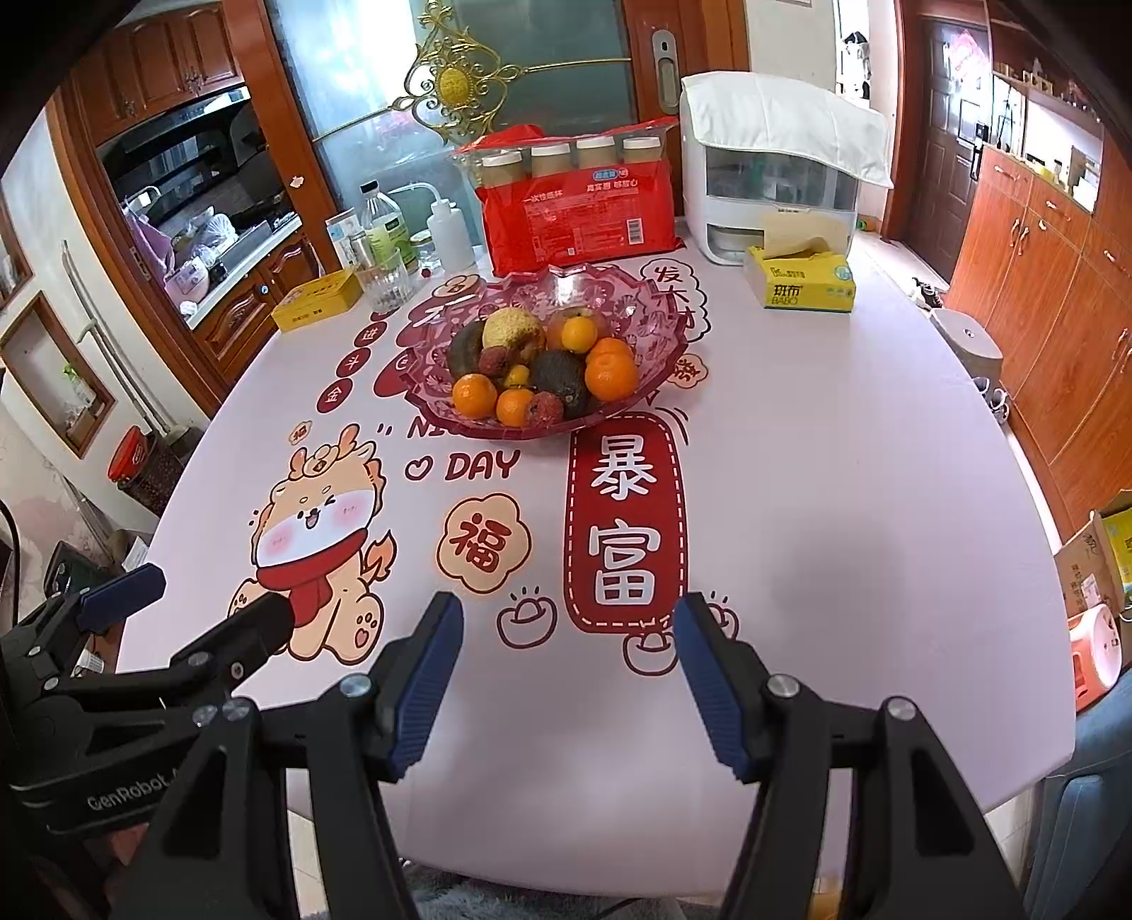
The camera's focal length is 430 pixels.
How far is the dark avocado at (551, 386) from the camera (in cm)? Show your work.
True size ≈ 4.5 cm
Edges: (533, 389), (584, 381)
Apparent size = √((584 − 533)² + (389 − 381)²) = 52 px
Distance from the camera = focal length × true size ÷ apparent size = 430 × 4.5 ÷ 52 = 37.2 cm
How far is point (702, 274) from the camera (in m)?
0.540
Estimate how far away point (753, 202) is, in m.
0.444
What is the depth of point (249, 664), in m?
0.095
